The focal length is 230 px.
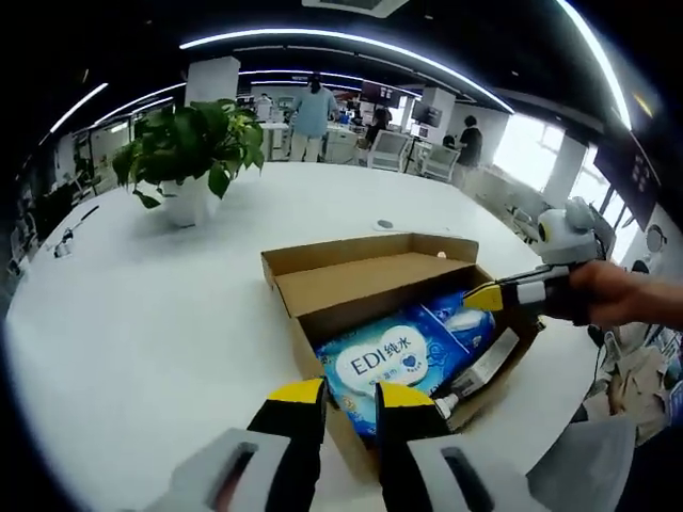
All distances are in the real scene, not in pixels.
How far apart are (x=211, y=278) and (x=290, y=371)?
207mm

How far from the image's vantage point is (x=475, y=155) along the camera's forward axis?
8.441 feet

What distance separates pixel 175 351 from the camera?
215mm

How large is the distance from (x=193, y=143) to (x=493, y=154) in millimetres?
5398

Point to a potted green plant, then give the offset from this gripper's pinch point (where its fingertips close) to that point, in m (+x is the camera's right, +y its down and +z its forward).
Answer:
(192,160), offset (-0.286, -0.264, 0.166)

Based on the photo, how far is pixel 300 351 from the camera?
0.201 m

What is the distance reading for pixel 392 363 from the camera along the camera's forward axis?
0.227 metres

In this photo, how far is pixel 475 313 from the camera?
0.284m

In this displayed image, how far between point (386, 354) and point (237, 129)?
0.495m

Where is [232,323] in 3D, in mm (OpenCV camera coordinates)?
(-162, 61, 269)

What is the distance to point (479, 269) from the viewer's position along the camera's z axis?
31.4cm

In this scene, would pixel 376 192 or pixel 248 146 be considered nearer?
pixel 248 146

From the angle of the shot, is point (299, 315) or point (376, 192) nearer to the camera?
point (299, 315)

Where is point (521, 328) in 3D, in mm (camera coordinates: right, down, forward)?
(247, 72, 254)

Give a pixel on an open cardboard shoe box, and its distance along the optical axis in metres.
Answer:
[310,256], 0.343 metres

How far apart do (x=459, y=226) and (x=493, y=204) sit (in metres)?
4.065

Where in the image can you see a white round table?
(139, 320)

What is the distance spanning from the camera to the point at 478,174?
2977 mm

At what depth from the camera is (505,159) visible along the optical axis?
343.9 centimetres

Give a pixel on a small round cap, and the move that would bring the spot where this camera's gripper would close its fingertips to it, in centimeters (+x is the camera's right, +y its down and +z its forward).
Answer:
[384, 224], offset (8.5, -18.6, 42.6)

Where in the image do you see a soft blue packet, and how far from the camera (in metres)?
(390, 363), 0.227 metres

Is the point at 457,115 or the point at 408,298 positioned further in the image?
the point at 457,115
